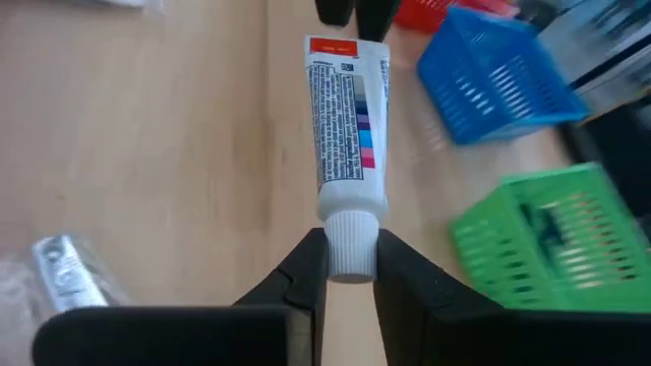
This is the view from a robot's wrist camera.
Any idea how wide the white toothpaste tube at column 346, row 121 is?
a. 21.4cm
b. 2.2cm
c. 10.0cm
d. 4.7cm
b
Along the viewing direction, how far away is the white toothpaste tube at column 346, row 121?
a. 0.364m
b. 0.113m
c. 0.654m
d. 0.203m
b
